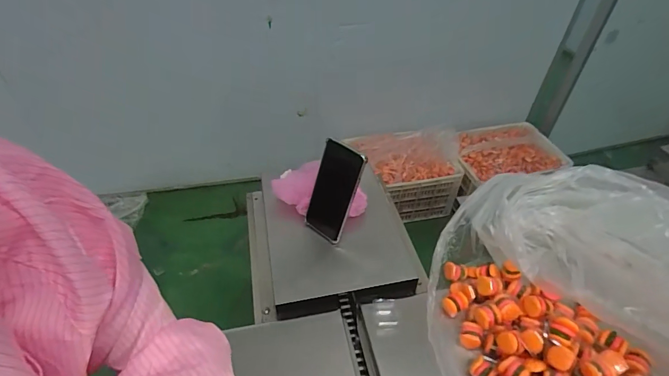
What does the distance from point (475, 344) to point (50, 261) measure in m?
0.516

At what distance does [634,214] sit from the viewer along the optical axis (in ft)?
1.620

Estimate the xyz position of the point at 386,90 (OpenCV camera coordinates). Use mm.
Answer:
(179, -334, 1290)

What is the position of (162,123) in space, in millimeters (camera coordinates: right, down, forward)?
(-686, -258, 1506)

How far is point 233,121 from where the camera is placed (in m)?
1.444

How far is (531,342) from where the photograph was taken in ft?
1.628

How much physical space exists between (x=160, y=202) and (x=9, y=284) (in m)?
1.800

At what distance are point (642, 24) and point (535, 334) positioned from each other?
5.352 feet

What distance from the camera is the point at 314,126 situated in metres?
1.515

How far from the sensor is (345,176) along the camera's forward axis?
592mm

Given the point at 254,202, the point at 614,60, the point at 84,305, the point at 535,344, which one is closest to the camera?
the point at 84,305

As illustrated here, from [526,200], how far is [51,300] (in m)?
0.611

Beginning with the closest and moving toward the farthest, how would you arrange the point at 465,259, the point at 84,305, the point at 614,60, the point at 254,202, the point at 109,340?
the point at 84,305 < the point at 109,340 < the point at 465,259 < the point at 254,202 < the point at 614,60

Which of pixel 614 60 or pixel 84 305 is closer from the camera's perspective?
pixel 84 305

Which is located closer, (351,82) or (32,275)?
(32,275)

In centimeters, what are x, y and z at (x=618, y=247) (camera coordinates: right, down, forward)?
(35.8, 7.5, 47.5)

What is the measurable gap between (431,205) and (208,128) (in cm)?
100.0

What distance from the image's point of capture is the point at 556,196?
602 millimetres

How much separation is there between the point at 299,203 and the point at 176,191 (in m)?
1.450

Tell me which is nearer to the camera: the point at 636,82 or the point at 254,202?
the point at 254,202

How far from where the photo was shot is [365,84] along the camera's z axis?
1.235m

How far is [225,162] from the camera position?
1.655 m

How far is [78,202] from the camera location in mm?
284
